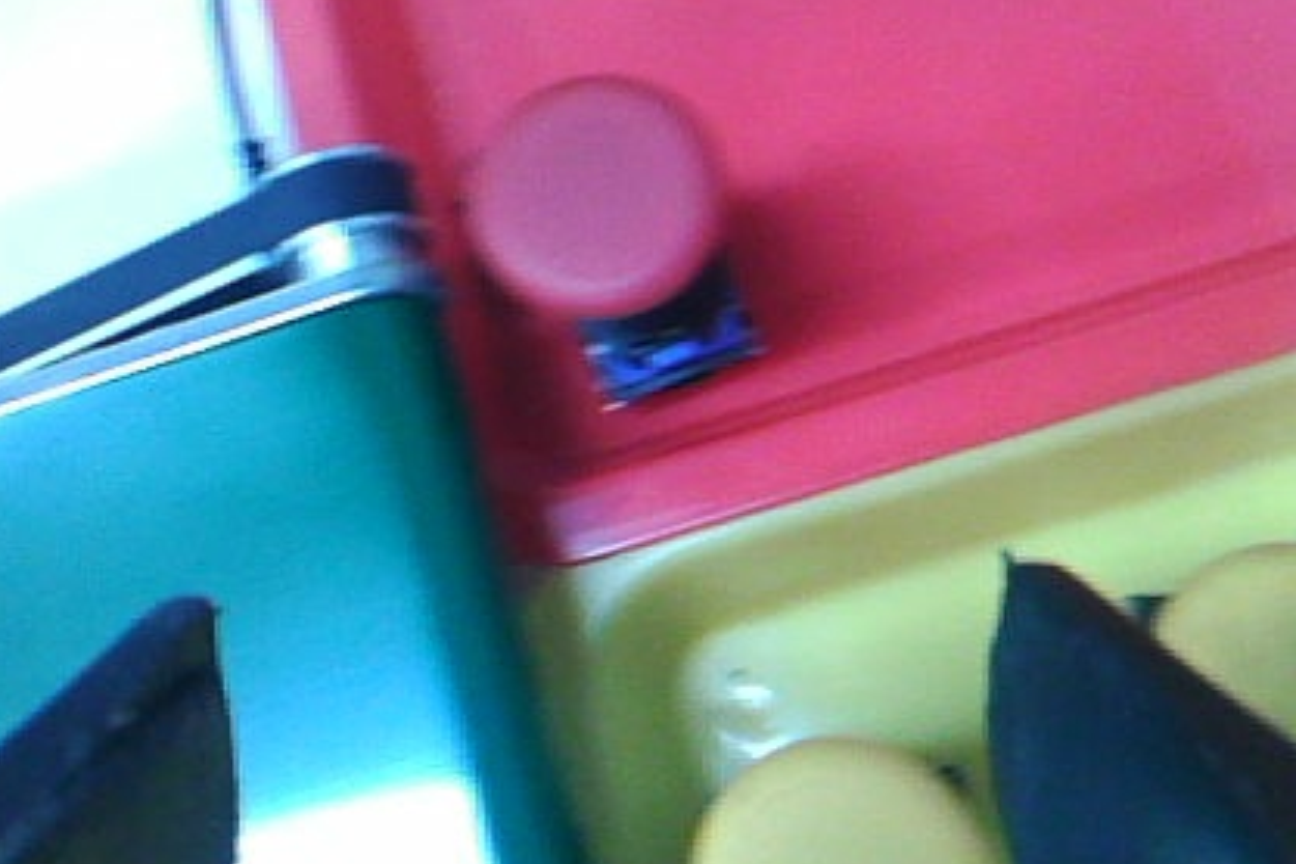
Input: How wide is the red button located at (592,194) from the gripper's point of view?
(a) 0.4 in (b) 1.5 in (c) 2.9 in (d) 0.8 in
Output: b
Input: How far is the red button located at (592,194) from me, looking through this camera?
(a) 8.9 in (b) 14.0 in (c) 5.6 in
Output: a
